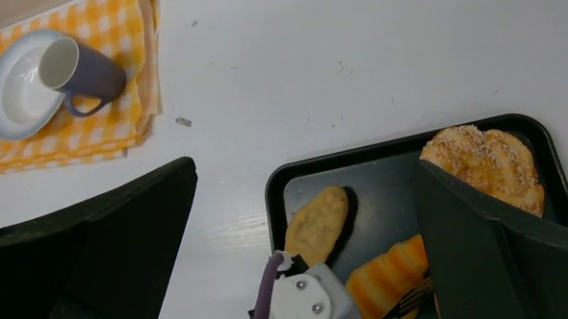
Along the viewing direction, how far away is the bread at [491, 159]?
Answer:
14 inches
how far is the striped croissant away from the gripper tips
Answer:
12 inches
